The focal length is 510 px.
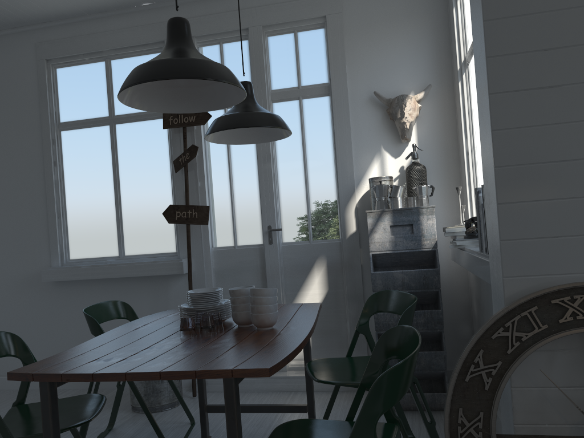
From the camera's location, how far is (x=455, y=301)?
432 centimetres

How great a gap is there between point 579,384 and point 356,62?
3297 millimetres

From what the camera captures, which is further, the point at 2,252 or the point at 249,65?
the point at 2,252

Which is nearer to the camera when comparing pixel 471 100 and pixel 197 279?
pixel 471 100

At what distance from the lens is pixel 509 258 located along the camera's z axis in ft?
6.66

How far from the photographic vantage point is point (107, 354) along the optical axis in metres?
2.27

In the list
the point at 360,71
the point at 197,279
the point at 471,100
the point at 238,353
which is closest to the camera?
the point at 238,353

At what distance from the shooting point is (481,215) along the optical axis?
8.68ft

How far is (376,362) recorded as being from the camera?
7.16ft

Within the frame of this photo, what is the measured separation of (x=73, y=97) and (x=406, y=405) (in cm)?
425

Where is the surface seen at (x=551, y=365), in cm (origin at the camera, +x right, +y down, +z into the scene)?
(103, 54, 200)

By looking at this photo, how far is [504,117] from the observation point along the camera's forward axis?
79.8 inches

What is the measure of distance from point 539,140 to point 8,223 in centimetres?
505

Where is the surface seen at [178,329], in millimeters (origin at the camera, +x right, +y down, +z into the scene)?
(-615, 550, 2735)

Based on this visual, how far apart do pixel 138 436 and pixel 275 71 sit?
3275 millimetres

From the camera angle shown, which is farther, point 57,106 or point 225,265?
point 57,106

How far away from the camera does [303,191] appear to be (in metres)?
4.64

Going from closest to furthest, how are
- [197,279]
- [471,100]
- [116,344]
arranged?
1. [116,344]
2. [471,100]
3. [197,279]

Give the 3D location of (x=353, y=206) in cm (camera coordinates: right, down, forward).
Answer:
(54, -19, 448)

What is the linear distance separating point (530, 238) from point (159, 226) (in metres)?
3.68

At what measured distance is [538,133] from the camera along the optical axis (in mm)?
2003

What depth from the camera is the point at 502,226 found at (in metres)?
2.03

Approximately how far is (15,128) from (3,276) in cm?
152
